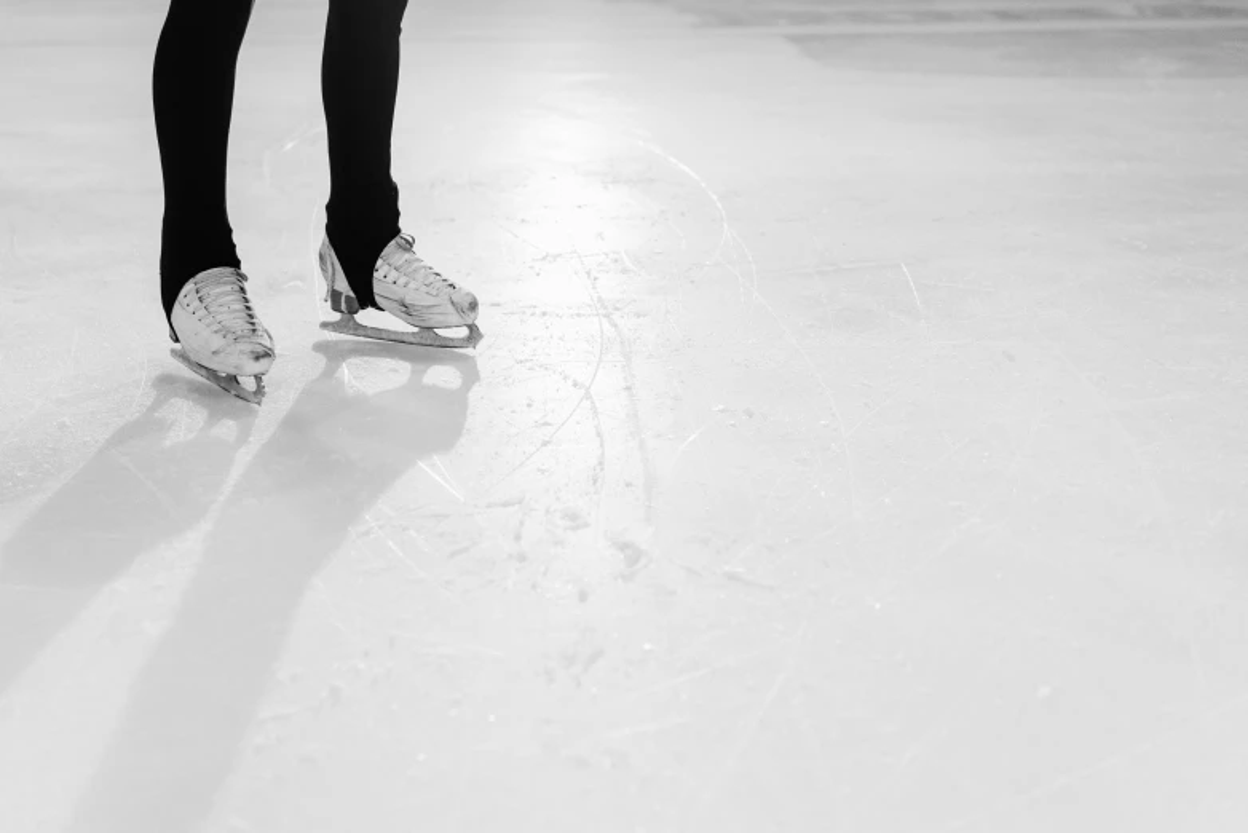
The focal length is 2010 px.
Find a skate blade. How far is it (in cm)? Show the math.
Pixel: (404, 337)
Opposite edges: (321, 324), (479, 342)
Span in the image = sqrt((479 - 321)^2 + (342 - 324)^2) = 159 px
Actual span: about 24.9 cm
Depth = focal length * actual span / span in the image = 2010 * 24.9 / 159 = 314.8 cm
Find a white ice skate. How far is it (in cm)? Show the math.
Pixel: (402, 299)
Opposite edges: (321, 275), (476, 319)
Span in the image = sqrt((476 - 321)^2 + (319 - 275)^2) = 161 px
Actual span: about 25.1 cm
Depth = focal length * actual span / span in the image = 2010 * 25.1 / 161 = 313.4 cm
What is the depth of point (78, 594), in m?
2.429
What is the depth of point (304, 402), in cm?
293.2
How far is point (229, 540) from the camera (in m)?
2.545
